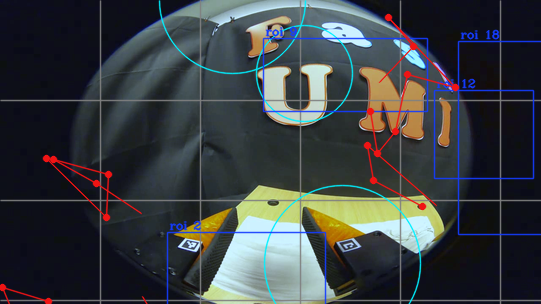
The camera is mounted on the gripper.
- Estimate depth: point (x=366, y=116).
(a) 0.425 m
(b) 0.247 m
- a
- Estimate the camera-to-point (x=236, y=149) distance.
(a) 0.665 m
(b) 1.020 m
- a
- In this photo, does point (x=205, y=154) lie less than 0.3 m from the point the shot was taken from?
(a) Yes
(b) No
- b
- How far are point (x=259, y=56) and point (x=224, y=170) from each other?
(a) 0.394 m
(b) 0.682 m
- b
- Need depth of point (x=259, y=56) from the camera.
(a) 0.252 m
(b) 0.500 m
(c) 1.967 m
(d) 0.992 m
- b
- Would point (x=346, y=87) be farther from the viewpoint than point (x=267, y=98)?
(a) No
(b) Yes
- a
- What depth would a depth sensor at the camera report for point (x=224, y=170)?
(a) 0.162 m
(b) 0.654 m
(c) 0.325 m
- b
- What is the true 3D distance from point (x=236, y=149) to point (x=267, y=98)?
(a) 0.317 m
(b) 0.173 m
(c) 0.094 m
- a
